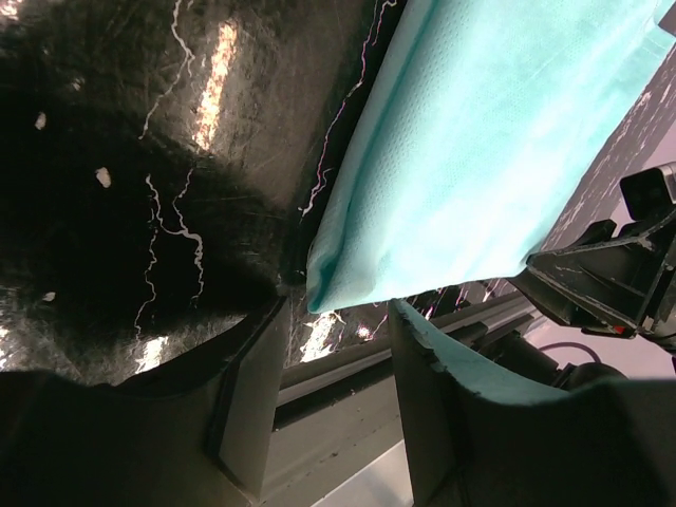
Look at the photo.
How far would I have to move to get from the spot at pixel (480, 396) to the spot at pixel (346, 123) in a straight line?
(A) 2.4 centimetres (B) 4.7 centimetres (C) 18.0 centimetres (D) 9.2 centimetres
D
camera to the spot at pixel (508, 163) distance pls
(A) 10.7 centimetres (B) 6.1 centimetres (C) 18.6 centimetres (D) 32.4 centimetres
C
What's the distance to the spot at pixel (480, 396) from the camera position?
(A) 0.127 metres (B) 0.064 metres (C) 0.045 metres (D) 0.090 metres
B
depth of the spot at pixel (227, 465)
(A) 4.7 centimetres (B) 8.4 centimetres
B
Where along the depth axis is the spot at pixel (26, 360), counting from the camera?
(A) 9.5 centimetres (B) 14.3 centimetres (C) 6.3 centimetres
A
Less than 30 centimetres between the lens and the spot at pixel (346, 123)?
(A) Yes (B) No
A
